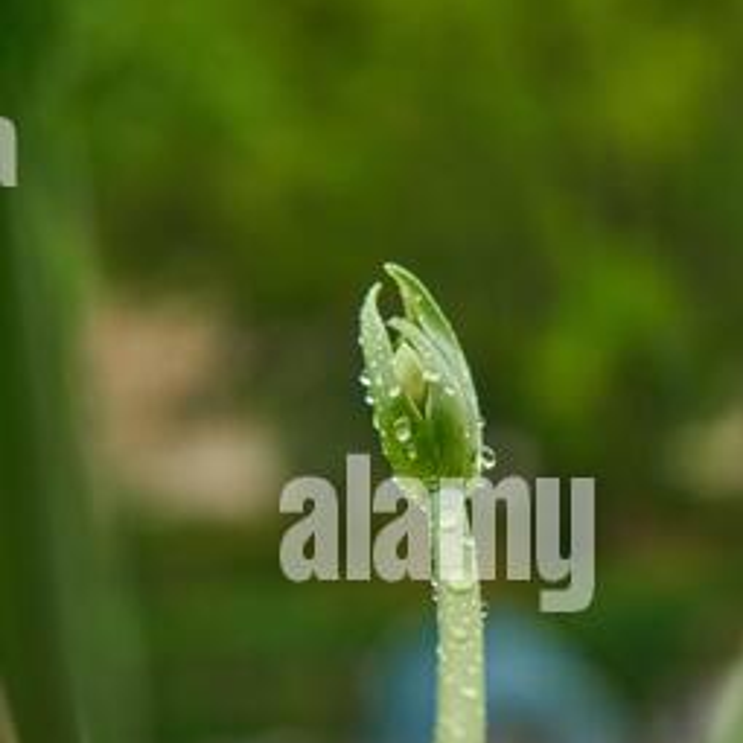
estimated depth of the green flower bud - 59.1 centimeters
the green flower bud at (421, 388) distance from pixel (10, 461) - 10.2 centimeters
depth to pixel (24, 505) - 67.7 centimeters
camera depth of pixel (10, 461) - 66.3 centimeters
depth to pixel (33, 607) - 67.2 centimeters
pixel (13, 525) distance from lens - 67.5 centimeters
